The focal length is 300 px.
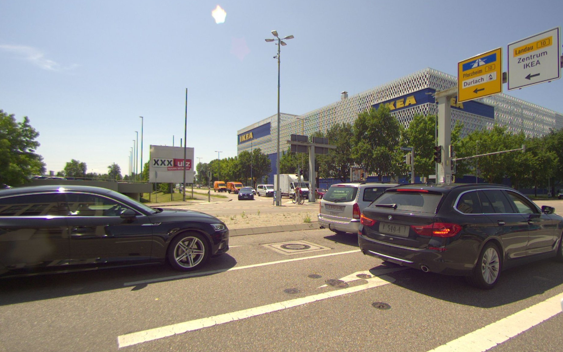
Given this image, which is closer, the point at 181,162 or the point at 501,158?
the point at 181,162

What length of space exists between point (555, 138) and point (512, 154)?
96.5ft

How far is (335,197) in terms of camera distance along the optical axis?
7.55m

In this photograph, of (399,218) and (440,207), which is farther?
(399,218)

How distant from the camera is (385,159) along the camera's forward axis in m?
61.5

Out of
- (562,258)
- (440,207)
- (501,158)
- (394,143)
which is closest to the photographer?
(440,207)

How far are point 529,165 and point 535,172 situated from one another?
16.4m

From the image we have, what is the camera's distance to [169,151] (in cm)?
3614

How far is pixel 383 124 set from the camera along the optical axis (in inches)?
2732

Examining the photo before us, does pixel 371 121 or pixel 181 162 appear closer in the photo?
pixel 181 162

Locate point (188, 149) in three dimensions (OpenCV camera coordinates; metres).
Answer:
(-11.42, -3.17, 37.06)

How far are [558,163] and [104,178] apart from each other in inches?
3587

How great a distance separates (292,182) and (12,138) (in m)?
27.6

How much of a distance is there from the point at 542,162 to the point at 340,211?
71.2 meters

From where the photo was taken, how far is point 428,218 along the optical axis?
3960 millimetres

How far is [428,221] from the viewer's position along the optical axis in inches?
154

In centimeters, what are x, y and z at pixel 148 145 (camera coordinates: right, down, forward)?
(-1553, -342, 3513)

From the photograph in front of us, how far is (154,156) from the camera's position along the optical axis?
116 feet

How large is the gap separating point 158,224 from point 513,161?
63.8 metres

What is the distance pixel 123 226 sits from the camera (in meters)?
4.48

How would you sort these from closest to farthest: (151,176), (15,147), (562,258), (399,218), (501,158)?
(399,218)
(562,258)
(15,147)
(151,176)
(501,158)

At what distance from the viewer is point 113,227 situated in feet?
14.9

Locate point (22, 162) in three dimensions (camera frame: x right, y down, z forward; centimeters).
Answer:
(-2132, -110, 2491)
